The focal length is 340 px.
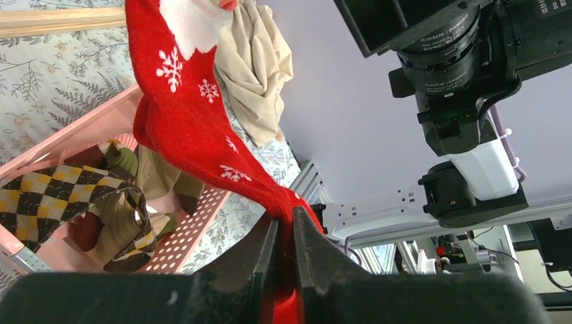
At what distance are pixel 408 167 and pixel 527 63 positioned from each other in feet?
2.233

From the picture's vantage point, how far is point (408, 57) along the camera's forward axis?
0.783 ft

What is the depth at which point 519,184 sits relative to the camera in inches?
17.99

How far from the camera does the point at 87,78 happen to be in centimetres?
48.3

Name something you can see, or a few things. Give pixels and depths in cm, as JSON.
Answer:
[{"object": "sock", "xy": [185, 106], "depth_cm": 14.3}]

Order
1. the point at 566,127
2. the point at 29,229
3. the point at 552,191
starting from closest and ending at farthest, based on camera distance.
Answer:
the point at 29,229 < the point at 566,127 < the point at 552,191

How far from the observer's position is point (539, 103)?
0.703m

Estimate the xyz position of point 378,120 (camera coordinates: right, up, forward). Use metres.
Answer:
(0.243, 0.109, 0.874)

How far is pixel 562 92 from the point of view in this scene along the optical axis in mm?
680

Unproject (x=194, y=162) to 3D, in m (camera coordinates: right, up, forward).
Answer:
(-0.036, 0.000, 0.134)

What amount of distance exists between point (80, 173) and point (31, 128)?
0.104m

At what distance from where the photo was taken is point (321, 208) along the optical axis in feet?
2.134

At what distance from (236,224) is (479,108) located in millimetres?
484

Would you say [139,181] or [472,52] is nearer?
[472,52]

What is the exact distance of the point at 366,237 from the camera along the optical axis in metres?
0.965

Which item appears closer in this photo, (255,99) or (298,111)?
(255,99)

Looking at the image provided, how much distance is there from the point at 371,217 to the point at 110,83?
471 millimetres

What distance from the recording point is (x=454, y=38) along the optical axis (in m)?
0.217
